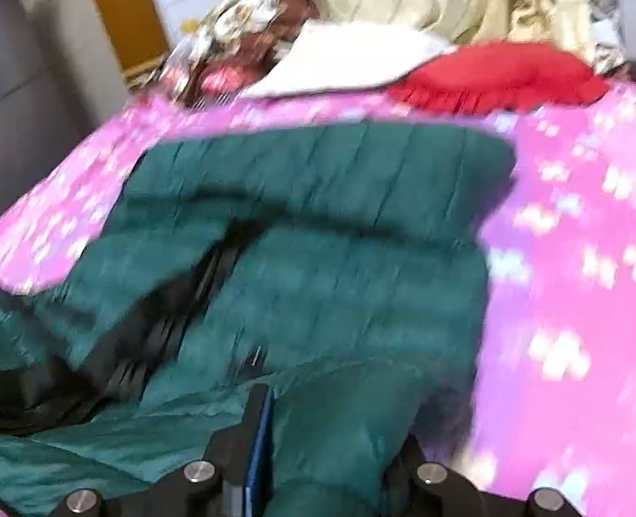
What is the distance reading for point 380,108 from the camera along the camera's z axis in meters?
0.628

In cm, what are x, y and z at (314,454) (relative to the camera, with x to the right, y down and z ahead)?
(-0.1, 4.5, 8.2)

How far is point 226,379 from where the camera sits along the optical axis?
0.240 m

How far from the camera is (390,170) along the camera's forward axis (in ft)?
1.089

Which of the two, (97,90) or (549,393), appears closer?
(549,393)

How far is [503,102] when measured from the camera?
0.525 metres

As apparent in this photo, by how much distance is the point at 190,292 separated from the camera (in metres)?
0.307

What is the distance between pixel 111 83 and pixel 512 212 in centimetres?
183.7

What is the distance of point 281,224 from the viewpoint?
14.05 inches

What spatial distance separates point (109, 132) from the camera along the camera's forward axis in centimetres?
93.5

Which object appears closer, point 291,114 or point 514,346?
point 514,346

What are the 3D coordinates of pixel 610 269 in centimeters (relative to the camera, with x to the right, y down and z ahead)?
(25.1, 0.2, 26.6)

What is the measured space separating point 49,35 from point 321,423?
2208 millimetres

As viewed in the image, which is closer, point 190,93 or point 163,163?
point 163,163

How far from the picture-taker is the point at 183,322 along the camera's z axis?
282 millimetres

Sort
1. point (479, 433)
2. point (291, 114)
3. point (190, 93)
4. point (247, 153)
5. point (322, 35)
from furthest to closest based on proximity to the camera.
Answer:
point (190, 93) > point (322, 35) > point (291, 114) > point (247, 153) > point (479, 433)

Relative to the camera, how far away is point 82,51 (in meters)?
1.452

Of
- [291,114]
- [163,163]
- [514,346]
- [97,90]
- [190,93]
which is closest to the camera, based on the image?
[514,346]

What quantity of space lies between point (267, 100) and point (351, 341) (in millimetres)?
708

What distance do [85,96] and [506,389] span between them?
2147 mm

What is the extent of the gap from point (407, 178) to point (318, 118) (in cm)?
37.7

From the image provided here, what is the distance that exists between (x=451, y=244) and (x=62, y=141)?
69.40 inches

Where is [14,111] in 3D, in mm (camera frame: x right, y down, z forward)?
(-1203, -633, 1134)
